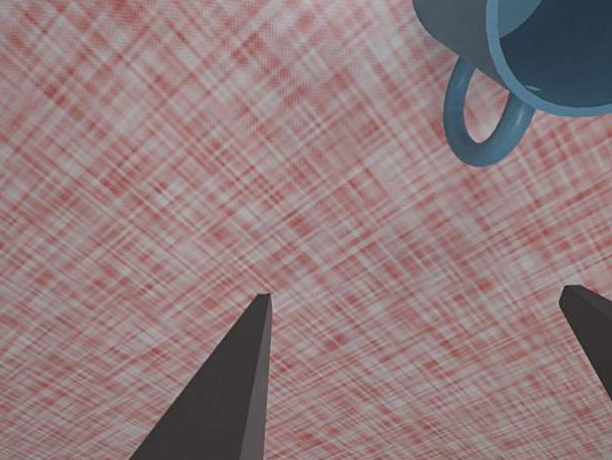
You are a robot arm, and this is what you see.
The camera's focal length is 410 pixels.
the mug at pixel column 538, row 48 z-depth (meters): 0.18
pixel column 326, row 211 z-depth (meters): 0.28
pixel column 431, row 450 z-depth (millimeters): 437
